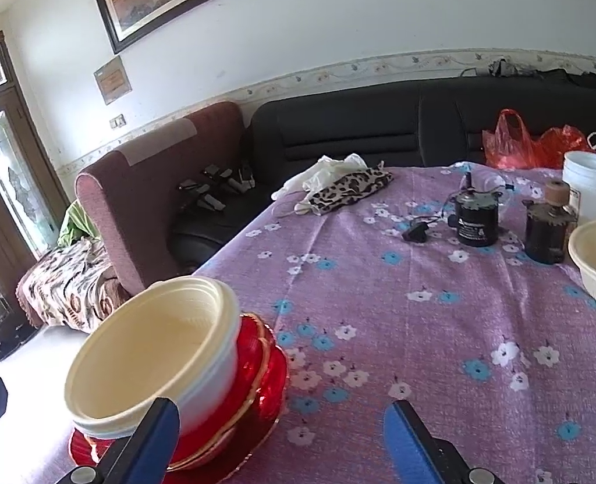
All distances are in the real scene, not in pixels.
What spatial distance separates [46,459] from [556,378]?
1.591 feet

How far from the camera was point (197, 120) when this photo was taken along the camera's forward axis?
1625 mm

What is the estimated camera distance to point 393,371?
0.281 meters

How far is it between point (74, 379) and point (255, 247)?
34.0cm

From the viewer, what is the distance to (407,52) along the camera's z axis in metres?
1.452

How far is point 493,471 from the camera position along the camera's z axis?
0.175 m

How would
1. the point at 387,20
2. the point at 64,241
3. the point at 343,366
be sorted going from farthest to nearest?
the point at 64,241 → the point at 387,20 → the point at 343,366

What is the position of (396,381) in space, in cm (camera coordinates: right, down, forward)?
(8.2, 11.2, 27.0)

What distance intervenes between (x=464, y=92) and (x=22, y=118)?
132.47 inches

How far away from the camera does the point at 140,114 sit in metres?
2.191

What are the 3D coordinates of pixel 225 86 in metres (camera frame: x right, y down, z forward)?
(-0.394, -0.906, 1.887)

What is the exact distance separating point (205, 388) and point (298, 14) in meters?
1.828

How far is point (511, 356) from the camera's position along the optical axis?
0.811 ft

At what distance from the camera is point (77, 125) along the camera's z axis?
8.029 feet

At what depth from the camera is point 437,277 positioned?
37.8 centimetres

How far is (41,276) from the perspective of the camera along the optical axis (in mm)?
1957

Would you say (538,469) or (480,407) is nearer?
(538,469)

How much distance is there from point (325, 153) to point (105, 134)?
6.054 ft

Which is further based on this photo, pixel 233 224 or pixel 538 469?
pixel 233 224

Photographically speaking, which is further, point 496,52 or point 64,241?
point 64,241

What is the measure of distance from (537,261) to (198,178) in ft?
4.628

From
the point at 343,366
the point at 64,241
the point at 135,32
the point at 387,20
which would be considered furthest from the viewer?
the point at 64,241

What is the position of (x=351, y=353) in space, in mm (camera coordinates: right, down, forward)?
(50, 101, 312)
